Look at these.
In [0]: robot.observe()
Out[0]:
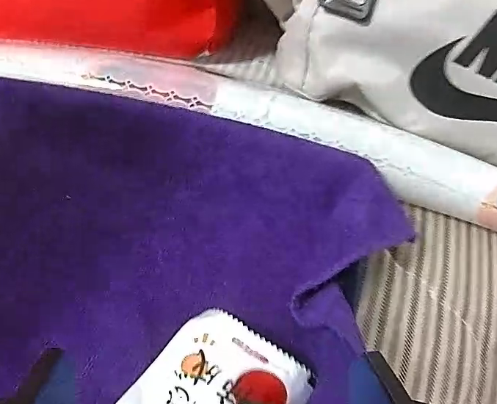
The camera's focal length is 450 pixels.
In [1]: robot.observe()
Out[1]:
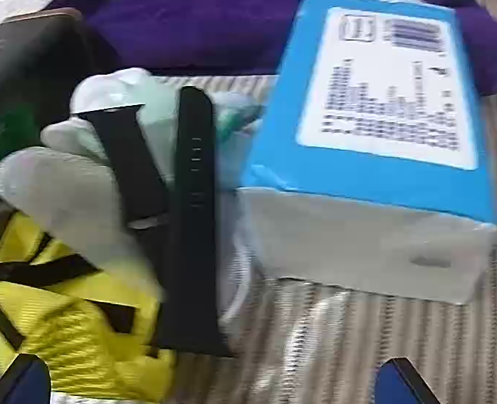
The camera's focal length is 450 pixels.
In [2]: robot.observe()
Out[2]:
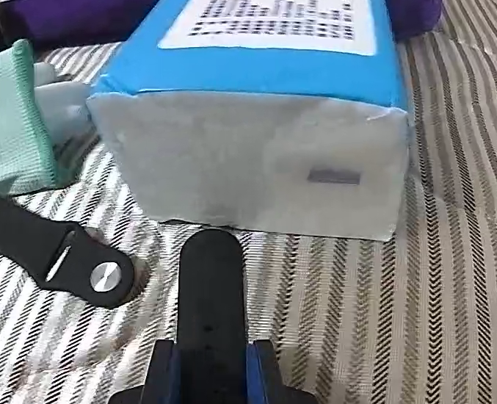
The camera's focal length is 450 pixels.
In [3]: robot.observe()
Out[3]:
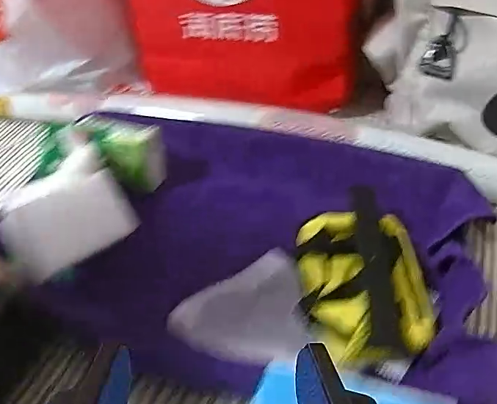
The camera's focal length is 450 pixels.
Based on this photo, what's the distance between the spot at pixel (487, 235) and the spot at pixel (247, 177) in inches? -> 8.0 inches.
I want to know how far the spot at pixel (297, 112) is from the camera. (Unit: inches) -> 15.5 inches.
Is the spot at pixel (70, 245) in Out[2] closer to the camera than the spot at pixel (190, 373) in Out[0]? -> Yes.
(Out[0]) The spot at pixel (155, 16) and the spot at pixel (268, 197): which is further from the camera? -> The spot at pixel (155, 16).
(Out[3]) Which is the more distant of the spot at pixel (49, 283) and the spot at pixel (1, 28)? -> The spot at pixel (1, 28).
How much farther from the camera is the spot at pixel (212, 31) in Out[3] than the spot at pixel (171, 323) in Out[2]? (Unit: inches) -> 11.4 inches.
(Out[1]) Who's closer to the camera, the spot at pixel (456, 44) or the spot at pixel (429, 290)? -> The spot at pixel (429, 290).
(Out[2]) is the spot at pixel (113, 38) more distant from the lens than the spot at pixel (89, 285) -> Yes.
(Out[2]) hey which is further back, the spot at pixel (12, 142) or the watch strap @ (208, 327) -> The spot at pixel (12, 142).
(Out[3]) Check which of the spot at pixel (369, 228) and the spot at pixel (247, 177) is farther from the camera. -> The spot at pixel (247, 177).
